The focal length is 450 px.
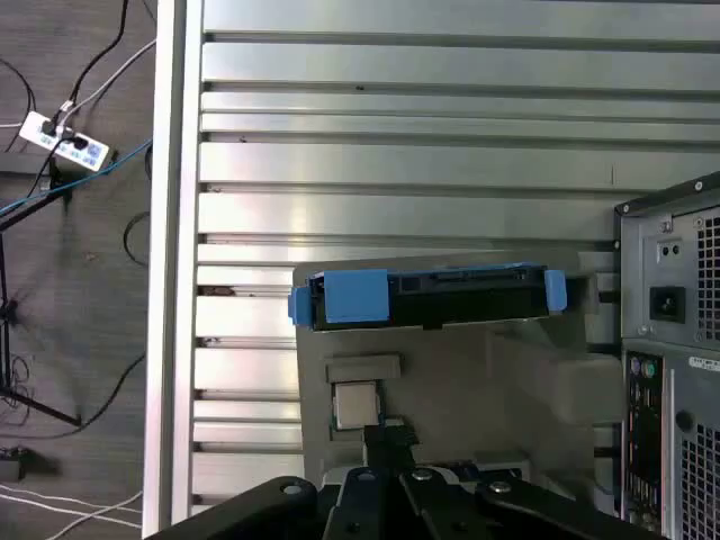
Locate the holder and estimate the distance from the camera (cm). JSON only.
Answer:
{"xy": [506, 371], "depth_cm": 30.2}

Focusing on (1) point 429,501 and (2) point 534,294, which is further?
(2) point 534,294

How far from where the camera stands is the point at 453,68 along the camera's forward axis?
0.35m

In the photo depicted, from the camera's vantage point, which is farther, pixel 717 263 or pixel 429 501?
pixel 717 263

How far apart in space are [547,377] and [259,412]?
0.22 meters

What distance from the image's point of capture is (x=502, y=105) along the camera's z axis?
13.74 inches

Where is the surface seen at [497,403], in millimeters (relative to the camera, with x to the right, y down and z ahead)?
(104, 95, 331)

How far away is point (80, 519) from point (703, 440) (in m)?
1.41

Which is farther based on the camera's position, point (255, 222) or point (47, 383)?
point (47, 383)

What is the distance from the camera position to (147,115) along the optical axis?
1.20 m

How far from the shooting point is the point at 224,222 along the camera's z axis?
34.5cm

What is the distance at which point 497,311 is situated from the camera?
18.7cm

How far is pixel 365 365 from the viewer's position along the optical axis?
12.74 inches

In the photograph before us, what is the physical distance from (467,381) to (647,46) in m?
0.30

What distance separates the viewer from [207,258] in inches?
13.54

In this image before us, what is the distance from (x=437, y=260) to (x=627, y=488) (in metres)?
0.22

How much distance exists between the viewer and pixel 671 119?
35.1 centimetres

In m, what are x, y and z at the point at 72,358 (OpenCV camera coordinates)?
(-0.756, 0.221, 1.173)
